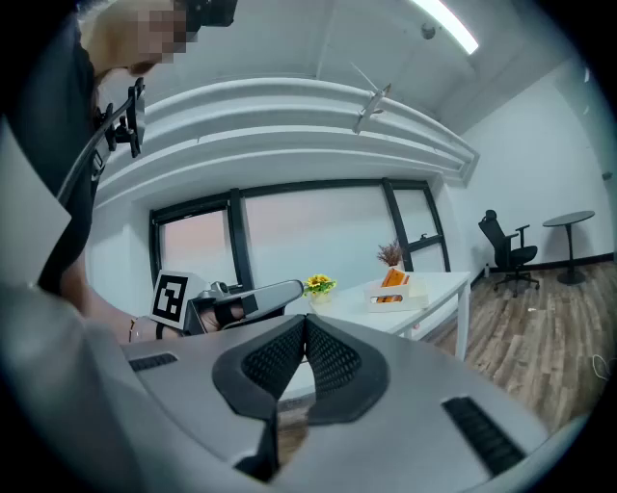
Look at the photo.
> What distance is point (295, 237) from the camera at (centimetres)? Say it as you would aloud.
one hundred thirty-five centimetres
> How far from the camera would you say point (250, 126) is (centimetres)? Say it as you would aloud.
eighty-two centimetres
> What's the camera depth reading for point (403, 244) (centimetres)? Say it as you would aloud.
one hundred fifty centimetres
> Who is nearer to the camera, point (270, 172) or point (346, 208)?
point (270, 172)
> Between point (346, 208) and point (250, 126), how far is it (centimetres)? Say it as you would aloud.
one hundred sixteen centimetres
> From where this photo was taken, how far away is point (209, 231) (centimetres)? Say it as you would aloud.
one hundred nineteen centimetres
